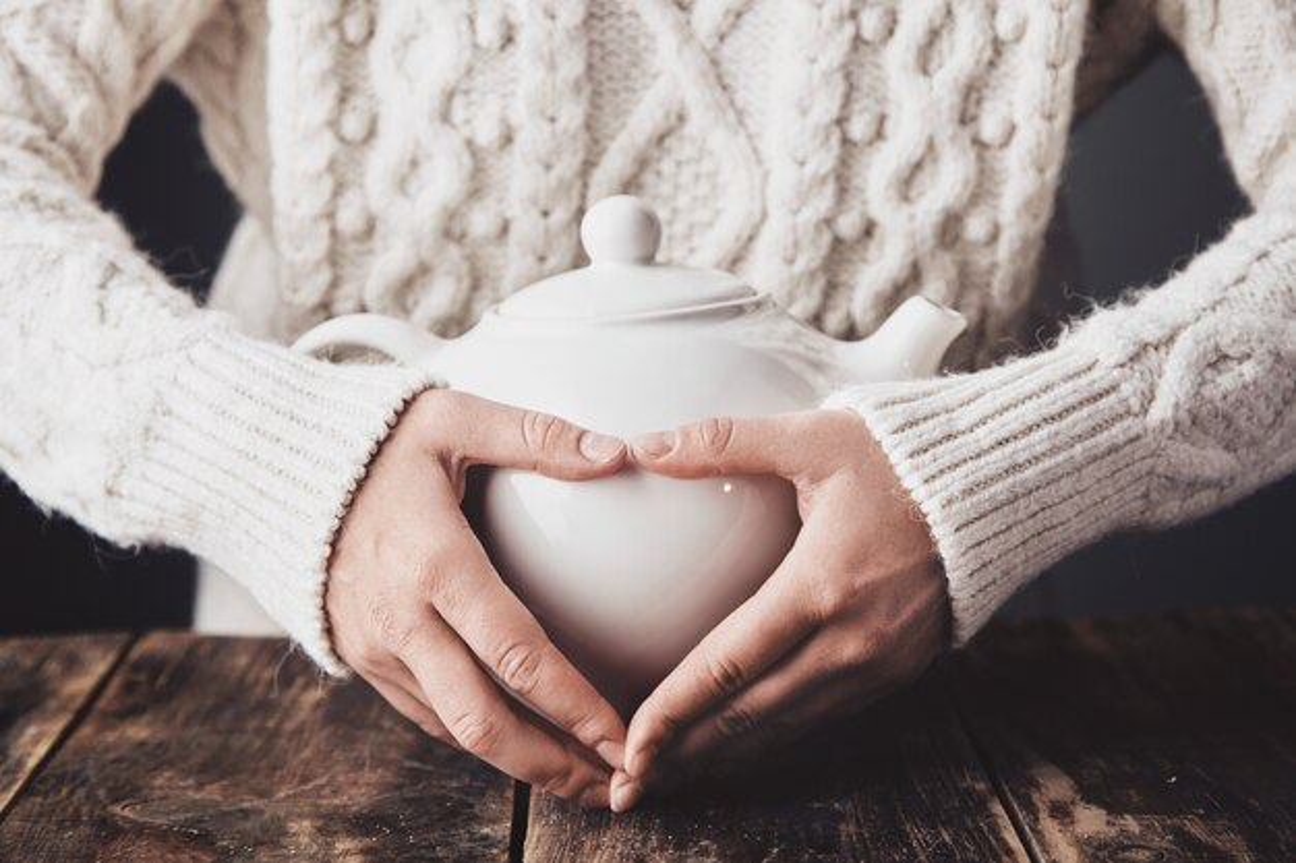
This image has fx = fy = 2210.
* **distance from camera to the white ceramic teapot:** 753 mm
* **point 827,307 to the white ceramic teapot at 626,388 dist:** 277 mm
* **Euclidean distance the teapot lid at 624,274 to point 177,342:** 176 mm
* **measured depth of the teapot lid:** 788 mm
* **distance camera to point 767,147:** 987 mm
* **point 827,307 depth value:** 1012 mm
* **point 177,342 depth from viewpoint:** 831 mm
